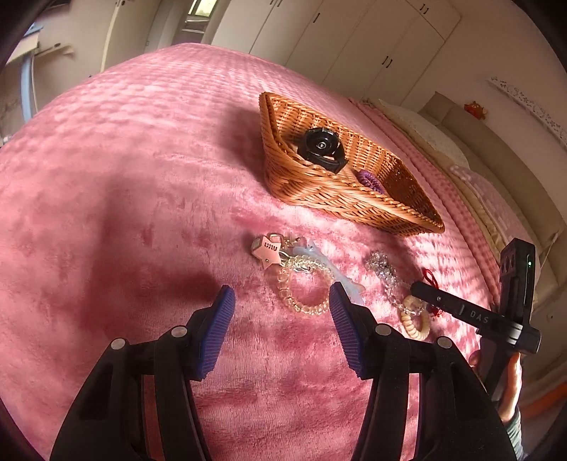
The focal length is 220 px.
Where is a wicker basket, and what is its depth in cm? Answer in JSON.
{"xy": [404, 212], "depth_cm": 20.7}
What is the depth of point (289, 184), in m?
0.19
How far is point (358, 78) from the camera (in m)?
1.71
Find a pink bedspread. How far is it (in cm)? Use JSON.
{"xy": [134, 199], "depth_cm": 14.0}
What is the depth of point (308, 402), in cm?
10.7
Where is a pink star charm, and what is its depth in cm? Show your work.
Location: (266, 251)
Opposite edges: (266, 236), (266, 268)
Apparent span = 268 - 236 = 32 px
True span ≈ 2.3 cm
Distance = focal length * true span / apparent span = 220 * 2.3 / 32 = 15.8 cm
